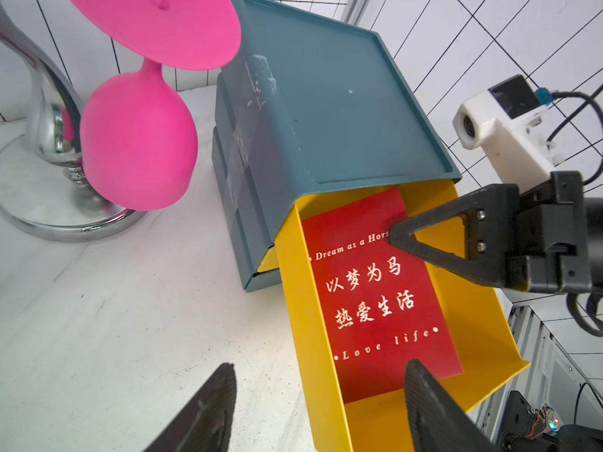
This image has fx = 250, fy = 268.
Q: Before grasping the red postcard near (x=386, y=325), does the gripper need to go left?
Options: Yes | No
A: No
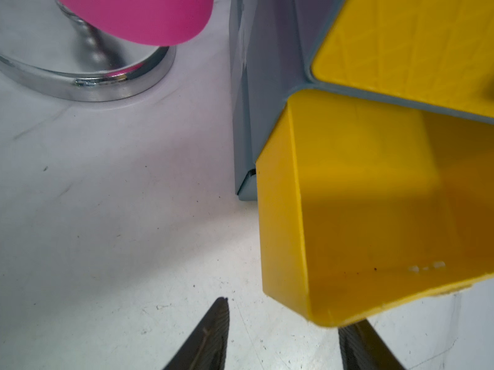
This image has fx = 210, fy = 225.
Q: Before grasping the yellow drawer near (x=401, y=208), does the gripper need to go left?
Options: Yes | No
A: No
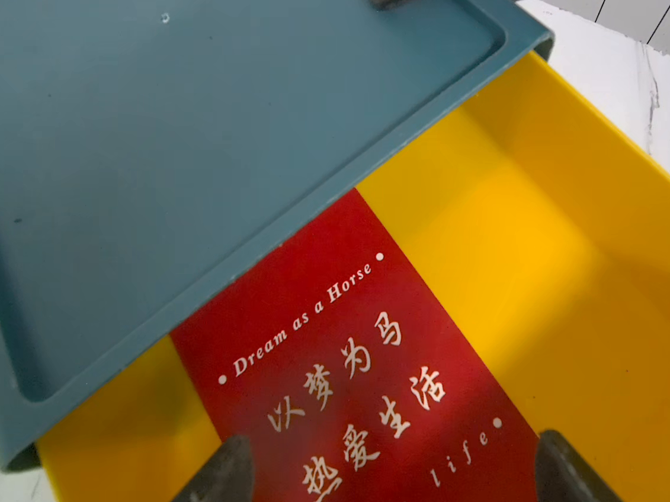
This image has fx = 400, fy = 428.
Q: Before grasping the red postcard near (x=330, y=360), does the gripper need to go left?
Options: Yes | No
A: Yes
